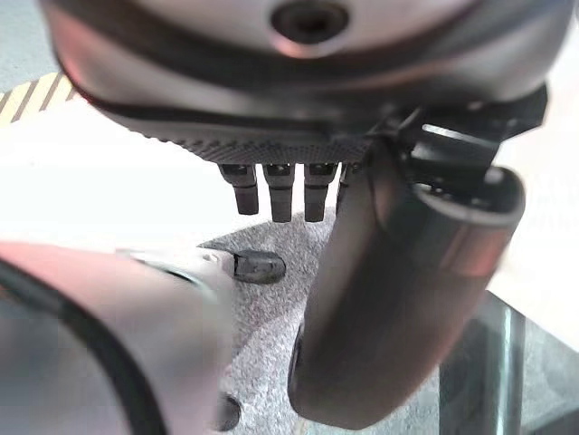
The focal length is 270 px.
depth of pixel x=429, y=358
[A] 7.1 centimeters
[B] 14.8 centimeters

[A]

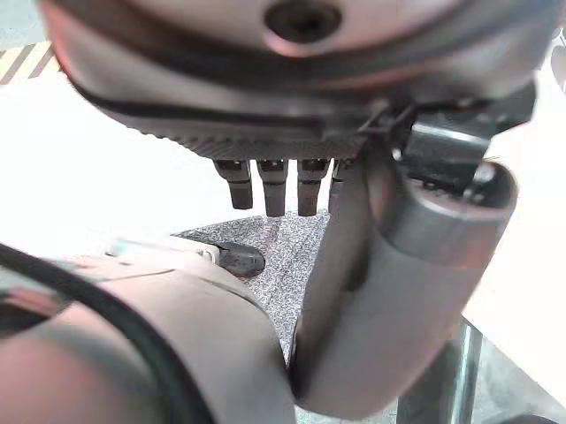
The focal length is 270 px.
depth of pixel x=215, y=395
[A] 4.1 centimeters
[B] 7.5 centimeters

[B]

